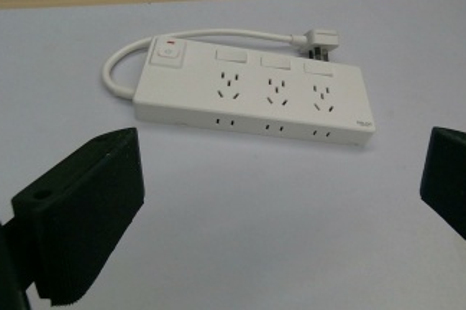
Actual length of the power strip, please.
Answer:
20.6 centimeters.
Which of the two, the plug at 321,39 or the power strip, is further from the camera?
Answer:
The plug.
